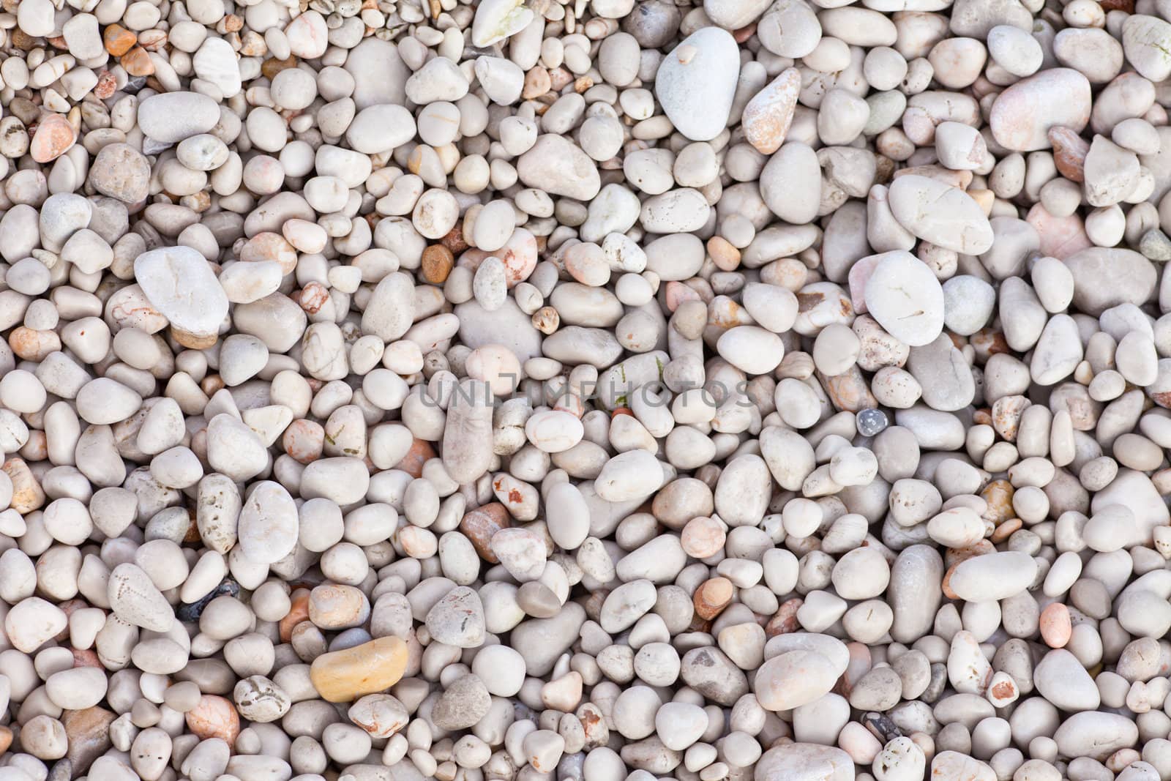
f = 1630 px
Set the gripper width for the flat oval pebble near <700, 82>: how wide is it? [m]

About 0.029 meters, judging by the image.

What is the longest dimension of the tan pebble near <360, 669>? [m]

0.032 meters end to end.

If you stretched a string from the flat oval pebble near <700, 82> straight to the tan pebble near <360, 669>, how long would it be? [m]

approx 0.241 meters

